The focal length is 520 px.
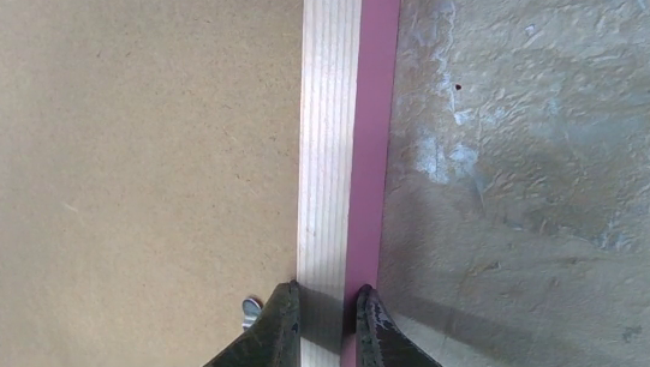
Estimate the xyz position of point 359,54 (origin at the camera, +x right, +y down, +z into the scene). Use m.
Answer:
(0.008, -0.030, 0.123)

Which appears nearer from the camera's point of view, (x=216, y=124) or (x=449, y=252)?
(x=449, y=252)

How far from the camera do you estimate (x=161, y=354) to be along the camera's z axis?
8.39 inches

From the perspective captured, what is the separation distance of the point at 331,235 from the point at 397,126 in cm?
3.3

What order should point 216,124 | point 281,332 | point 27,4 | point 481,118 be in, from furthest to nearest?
point 27,4 → point 216,124 → point 481,118 → point 281,332

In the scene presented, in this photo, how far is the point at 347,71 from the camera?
4.88 inches

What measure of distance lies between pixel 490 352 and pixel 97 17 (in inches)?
6.59

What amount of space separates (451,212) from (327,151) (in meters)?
0.04

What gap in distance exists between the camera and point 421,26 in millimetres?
127

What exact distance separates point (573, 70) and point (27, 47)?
201mm

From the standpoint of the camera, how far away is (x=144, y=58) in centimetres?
17.7

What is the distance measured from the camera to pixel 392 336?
0.10 metres

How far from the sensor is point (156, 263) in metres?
0.20

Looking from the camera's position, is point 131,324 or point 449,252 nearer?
point 449,252

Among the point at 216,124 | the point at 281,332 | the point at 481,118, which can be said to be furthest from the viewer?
the point at 216,124

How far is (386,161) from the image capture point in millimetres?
141

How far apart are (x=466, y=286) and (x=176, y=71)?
0.366 ft

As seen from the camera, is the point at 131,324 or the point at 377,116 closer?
the point at 377,116

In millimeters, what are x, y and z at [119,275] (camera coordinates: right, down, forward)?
(-85, 38, 215)

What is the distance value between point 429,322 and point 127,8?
13.8 cm

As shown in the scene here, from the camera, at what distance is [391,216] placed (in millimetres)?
145

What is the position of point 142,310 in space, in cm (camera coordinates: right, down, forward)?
(-7.5, 5.2, 21.3)

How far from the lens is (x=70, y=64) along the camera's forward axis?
19.9cm
